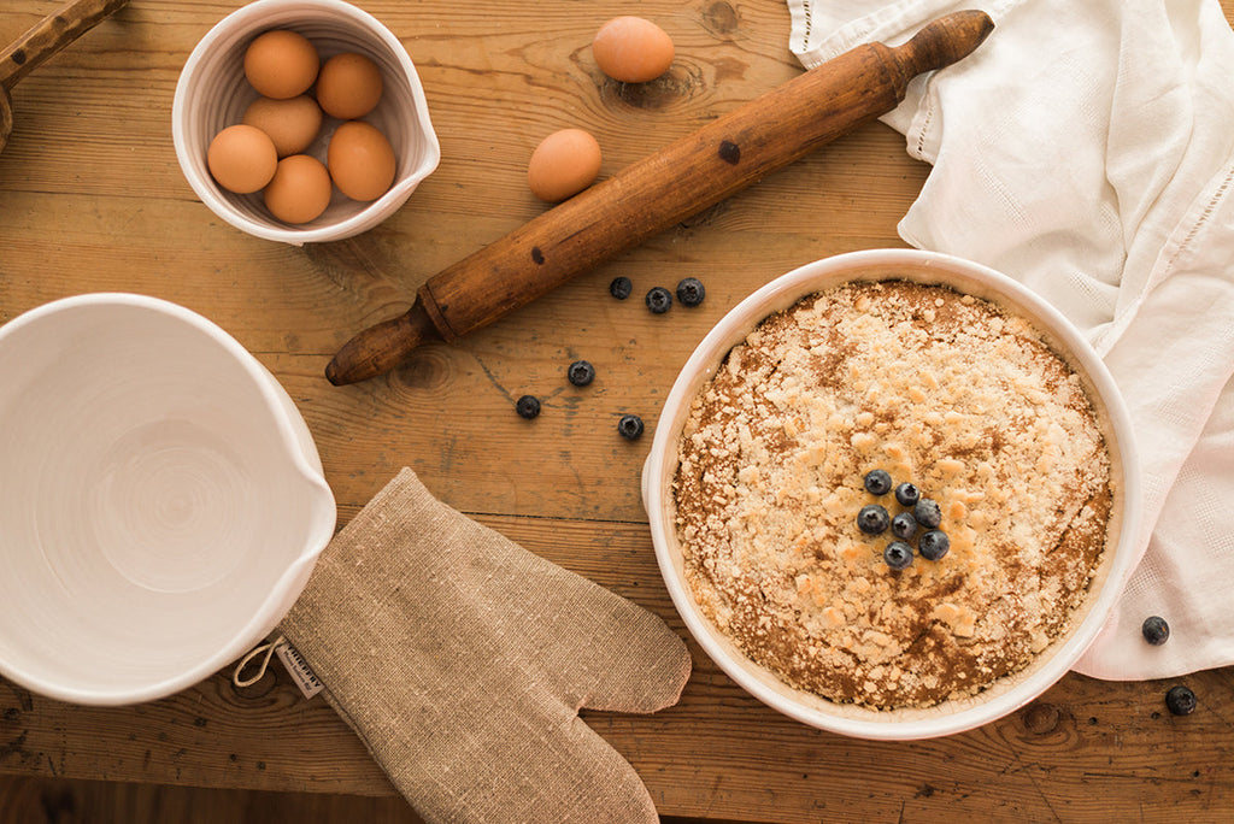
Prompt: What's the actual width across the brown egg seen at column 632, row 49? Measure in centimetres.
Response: It's about 4.4 cm across.

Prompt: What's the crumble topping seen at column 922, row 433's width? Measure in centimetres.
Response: Somewhere near 25.6 cm.

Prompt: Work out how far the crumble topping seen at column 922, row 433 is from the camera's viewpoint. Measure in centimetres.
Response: 67.2 cm, roughly.

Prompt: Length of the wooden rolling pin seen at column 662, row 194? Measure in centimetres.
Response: I'd guess 50.5 cm.

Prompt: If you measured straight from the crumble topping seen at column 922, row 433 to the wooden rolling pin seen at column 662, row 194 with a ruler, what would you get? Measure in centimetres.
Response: Approximately 24.3 cm.

